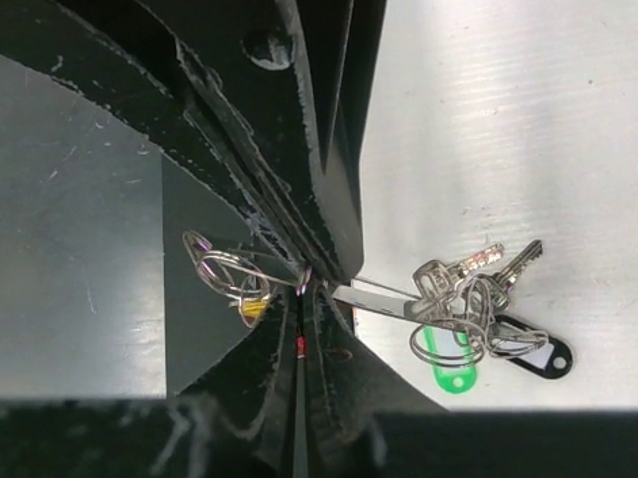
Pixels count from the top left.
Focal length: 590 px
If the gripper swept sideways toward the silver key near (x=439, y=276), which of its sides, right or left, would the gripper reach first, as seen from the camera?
left
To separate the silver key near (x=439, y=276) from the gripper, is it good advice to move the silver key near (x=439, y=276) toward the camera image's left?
no
